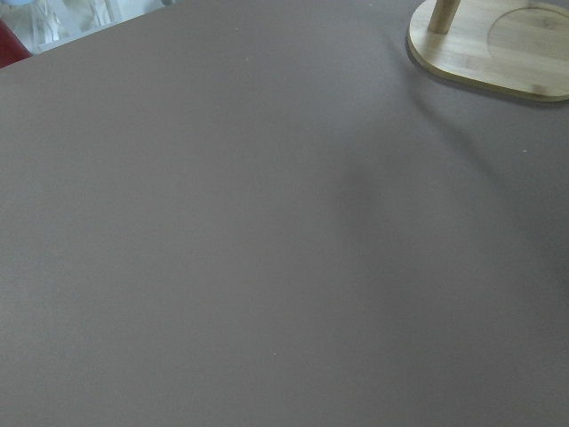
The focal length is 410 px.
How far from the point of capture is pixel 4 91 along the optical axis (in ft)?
1.637

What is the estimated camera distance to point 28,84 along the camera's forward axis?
50.0cm

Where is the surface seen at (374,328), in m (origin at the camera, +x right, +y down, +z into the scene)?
(0.082, 0.103, 0.378)

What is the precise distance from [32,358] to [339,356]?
284 mm

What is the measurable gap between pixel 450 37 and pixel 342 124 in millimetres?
169

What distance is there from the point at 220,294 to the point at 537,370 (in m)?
0.291

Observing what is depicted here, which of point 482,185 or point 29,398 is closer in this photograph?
point 29,398

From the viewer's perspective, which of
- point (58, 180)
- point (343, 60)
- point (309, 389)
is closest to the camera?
point (309, 389)

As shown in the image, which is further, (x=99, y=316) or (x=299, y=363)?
(x=99, y=316)

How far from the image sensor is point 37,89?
497 mm

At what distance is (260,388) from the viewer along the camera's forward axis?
36.5 centimetres

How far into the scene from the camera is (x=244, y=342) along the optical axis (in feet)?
1.245

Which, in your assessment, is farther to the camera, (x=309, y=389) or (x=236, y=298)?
(x=236, y=298)

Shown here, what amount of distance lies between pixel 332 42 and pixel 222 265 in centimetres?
29.9

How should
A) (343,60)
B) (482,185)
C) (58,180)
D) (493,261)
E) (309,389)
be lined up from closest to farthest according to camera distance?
(309,389) → (493,261) → (482,185) → (58,180) → (343,60)

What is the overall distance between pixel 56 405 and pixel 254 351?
183 mm

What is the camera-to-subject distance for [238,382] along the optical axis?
0.368 m

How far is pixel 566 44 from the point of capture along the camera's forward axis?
471 millimetres

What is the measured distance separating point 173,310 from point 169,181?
137 mm

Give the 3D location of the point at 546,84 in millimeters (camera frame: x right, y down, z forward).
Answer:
(287, -145, 453)

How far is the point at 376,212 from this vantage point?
16.46 inches

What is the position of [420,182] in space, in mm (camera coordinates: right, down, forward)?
(139, -34, 427)

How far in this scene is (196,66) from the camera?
0.496m
